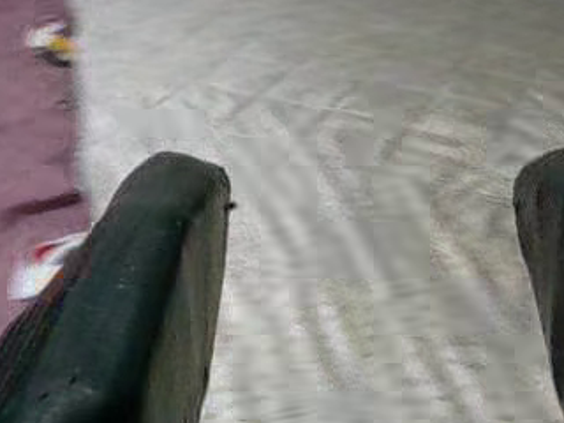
How far away does the surface at 138,110 sit from the point where this was shot? Answer in meters.

0.821 meters

How far is the surface at 385,219 from where the picture was taken? Answer in meters.

0.654 meters

What's the z-distance of the surface at 122,85 from the camera? Answer in meters.

0.871 meters

